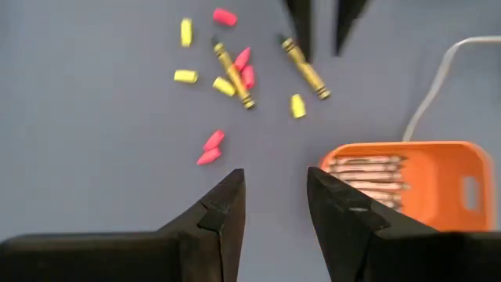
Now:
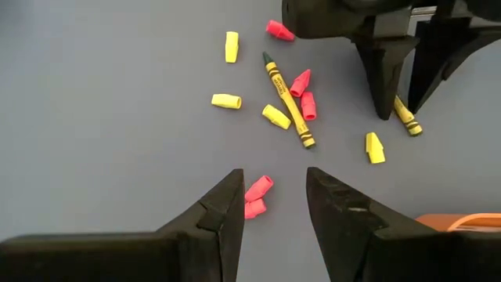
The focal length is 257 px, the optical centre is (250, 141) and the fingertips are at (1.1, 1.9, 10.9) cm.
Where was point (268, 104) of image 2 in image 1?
[217, 77]
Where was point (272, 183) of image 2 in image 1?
[223, 135]
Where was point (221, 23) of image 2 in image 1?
[175, 15]
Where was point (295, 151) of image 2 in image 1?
[240, 112]
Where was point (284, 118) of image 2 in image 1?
[230, 87]
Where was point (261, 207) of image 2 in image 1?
[215, 153]
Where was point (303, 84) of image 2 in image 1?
[244, 60]
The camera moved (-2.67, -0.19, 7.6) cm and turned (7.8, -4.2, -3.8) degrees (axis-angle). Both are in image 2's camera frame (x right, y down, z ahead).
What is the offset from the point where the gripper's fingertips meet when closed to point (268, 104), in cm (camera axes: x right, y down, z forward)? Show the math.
Same point in image 1: (217, 77)
Lens distortion: small
With the camera's turn undone = (217, 77) rotated by (-7.8, 4.2, 3.8) degrees = (240, 112)
Shift in x = 240 − 268 = -28 px
Pixels from centre = 240 − 250 = -10 px
Depth = (focal length × move right − pixels from centre × move ahead) / shift = (257 × (-2.67) − (-10) × 7.6) / (-28) = (-686.19 − (-76)) / (-28) = -610.19 / (-28) = 21.8 cm
Right of the camera = (x − centre x) × depth / focal length = (268 − 250) × 21.8 / 257 = 1.5 cm
Down from the camera = (y − centre y) × depth / focal length = (104 − 141) × 21.8 / 257 = -3.1 cm
Offset = (right, down, depth) − fingertips = (1.5, -3.1, 21.8) − (1.1, 1.9, 10.9) = (0.4, -5.0, 10.9) cm
Between the fingers? no
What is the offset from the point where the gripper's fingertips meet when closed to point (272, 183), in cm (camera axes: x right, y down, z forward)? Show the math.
Same point in image 1: (223, 135)
Lens distortion: small
With the camera's turn undone = (223, 135) rotated by (-7.8, 4.2, 3.8) degrees = (241, 169)
Shift in x = 241 − 272 = -31 px
Pixels from centre = 241 − 250 = -9 px
Depth = (focal length × move right − pixels from centre × move ahead) / shift = (257 × (-2.67) − (-9) × 7.6) / (-31) = (-686.19 − (-68.4)) / (-31) = -617.79 / (-31) = 19.9 cm
Right of the camera = (x − centre x) × depth / focal length = (272 − 250) × 19.9 / 257 = 1.7 cm
Down from the camera = (y − centre y) × depth / focal length = (183 − 141) × 19.9 / 257 = 3.3 cm
Offset = (right, down, depth) − fingertips = (1.7, 3.3, 19.9) − (1.1, 1.9, 10.9) = (0.6, 1.4, 9.0) cm
Between the fingers? no
